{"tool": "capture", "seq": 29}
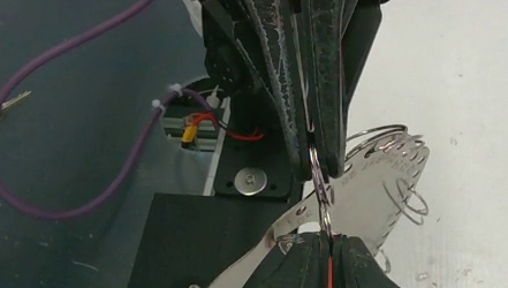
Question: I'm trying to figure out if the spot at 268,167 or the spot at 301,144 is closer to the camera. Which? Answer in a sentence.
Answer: The spot at 301,144 is closer.

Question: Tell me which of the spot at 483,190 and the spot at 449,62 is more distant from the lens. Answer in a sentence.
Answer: The spot at 449,62 is the more distant one.

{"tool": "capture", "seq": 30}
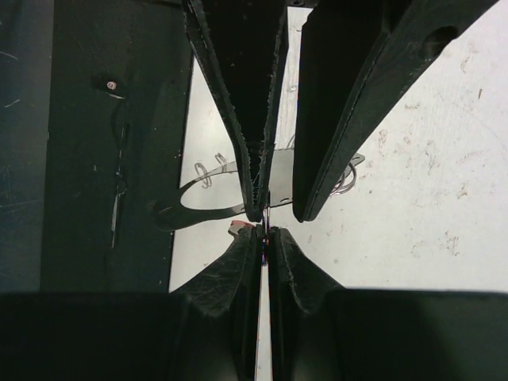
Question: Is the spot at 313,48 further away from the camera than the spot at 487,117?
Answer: Nope

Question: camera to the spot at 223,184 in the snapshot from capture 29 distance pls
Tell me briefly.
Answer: Depth: 46.6 centimetres.

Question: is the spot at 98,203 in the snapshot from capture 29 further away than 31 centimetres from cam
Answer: Yep

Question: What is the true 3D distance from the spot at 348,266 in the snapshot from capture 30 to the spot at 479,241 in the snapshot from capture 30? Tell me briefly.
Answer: ~18.6 centimetres

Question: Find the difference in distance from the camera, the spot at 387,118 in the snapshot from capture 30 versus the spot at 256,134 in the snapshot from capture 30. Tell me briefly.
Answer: 30.3 centimetres, approximately.

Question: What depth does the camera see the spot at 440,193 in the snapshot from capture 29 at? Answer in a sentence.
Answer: It's about 43.1 centimetres away.

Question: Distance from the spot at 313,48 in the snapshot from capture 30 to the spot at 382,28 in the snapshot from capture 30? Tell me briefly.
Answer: 3.3 centimetres

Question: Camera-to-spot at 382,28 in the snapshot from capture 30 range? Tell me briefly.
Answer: 7.1 centimetres.

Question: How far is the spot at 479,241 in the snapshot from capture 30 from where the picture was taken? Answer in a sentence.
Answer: I'd estimate 44.3 centimetres.

